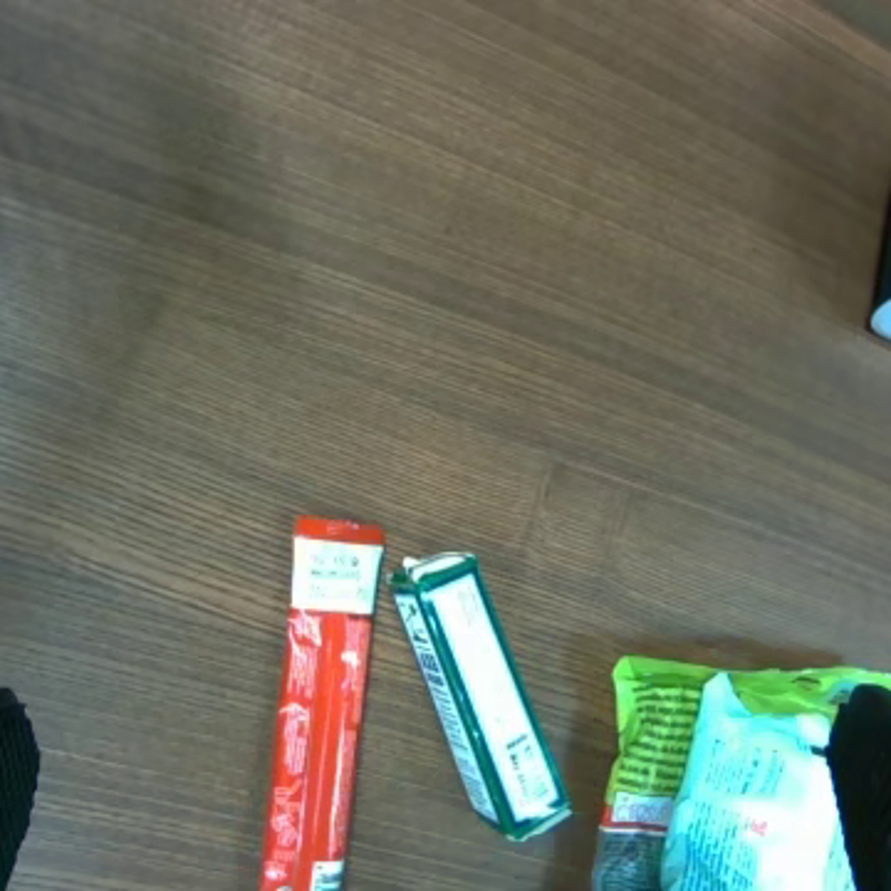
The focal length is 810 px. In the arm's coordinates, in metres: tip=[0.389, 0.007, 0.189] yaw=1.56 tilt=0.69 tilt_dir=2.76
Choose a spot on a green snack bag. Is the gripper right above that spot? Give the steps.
Green snack bag: at (659, 684)
Going straight down, the gripper lands at: (270, 639)
Gap right in the image: about 0.145 m
Gap up in the image: about -0.017 m
Image right, in the arm's axes = (cos(yaw), sin(yaw)) = (cos(1.56), sin(1.56)) = (0.011, 1.000)
Image up, in the arm's axes = (-sin(yaw), cos(yaw)) = (-1.000, 0.011)
Move = gap right * image right + gap up * image up = 0.145 * (0.011, 1.000) + (-0.017) * (-1.000, 0.011) = (0.019, 0.145) m
New position = tip + move = (0.389, 0.007) + (0.019, 0.145) = (0.408, 0.152) m
Length of the move = sqrt(0.019^2 + 0.145^2) = 0.146 m
Lined up (within 0.02 m)? 0.146 >= 0.02, so no
